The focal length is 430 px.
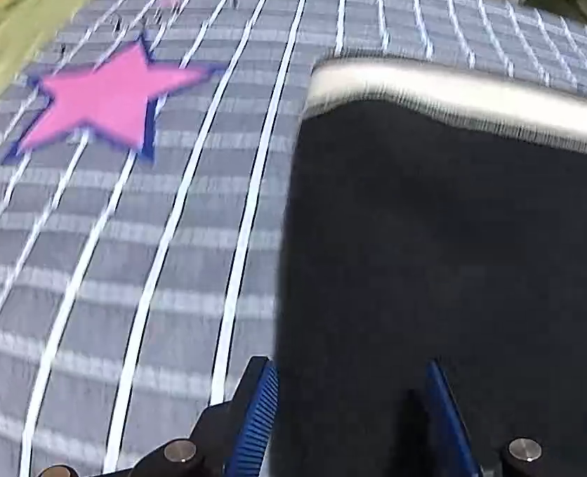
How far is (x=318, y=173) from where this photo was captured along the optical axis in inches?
8.08

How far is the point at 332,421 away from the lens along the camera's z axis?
0.137 meters

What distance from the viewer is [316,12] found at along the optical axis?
15.66 inches

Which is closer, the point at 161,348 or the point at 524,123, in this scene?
the point at 161,348

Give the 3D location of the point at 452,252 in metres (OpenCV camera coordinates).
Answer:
(0.067, 0.006, 0.175)

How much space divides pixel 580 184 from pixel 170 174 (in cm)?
23.4

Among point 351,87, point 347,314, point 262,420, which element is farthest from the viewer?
point 351,87

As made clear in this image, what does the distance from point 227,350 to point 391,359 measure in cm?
7.2

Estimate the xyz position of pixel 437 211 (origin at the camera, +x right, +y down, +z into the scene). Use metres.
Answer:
(0.064, -0.013, 0.187)

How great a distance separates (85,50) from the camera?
0.350m

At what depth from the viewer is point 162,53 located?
34.3cm

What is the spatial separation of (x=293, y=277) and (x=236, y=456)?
9.8 centimetres

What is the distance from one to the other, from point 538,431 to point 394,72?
0.202 m

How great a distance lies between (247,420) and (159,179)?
18.6cm

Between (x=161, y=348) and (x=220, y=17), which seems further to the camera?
(x=220, y=17)

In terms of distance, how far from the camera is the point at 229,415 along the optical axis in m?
0.093

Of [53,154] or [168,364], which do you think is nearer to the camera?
[168,364]

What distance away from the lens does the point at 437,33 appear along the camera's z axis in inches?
15.34

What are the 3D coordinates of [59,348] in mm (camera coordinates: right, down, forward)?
(-111, 49, 177)

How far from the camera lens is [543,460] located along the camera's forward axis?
0.213 ft

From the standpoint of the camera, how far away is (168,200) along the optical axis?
0.777ft

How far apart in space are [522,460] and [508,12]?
1.767ft

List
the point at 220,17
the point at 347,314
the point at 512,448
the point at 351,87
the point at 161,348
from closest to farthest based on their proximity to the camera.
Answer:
the point at 512,448, the point at 347,314, the point at 161,348, the point at 351,87, the point at 220,17
